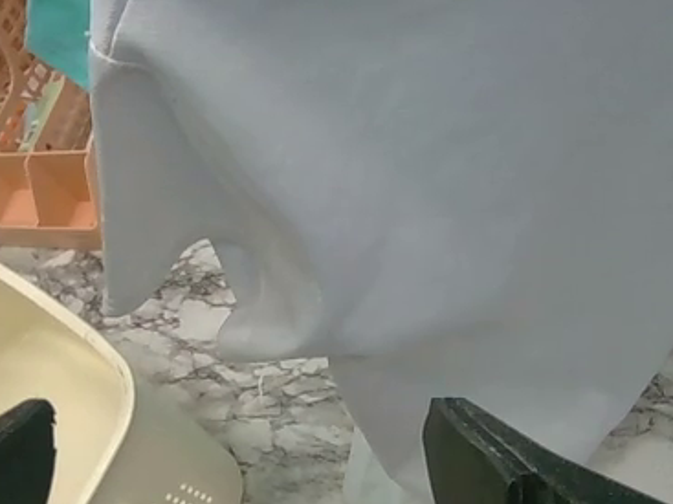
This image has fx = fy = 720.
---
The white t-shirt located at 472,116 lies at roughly 263 mm from the camera.
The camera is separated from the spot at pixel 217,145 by 219 mm.
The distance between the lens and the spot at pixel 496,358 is 395 mm.
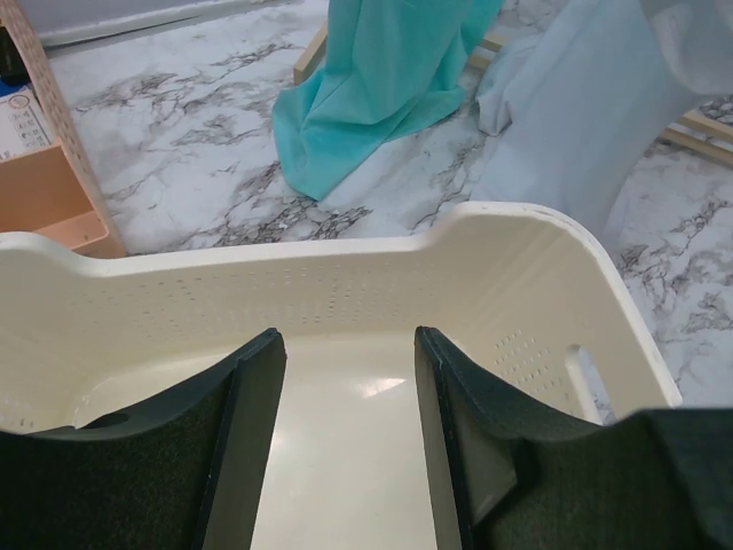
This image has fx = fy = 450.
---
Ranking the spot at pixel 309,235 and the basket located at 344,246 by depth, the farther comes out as the spot at pixel 309,235.
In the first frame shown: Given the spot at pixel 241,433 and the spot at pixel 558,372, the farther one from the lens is the spot at pixel 241,433.
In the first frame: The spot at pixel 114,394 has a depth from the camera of 641 mm.
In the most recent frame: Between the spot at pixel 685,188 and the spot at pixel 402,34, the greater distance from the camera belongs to the spot at pixel 685,188.
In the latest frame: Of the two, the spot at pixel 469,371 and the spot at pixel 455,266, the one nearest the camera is the spot at pixel 469,371.
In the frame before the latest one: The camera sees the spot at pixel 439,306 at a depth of 307 mm.
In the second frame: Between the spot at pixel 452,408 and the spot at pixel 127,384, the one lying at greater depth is the spot at pixel 127,384.
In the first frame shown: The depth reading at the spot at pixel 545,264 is 339 mm.
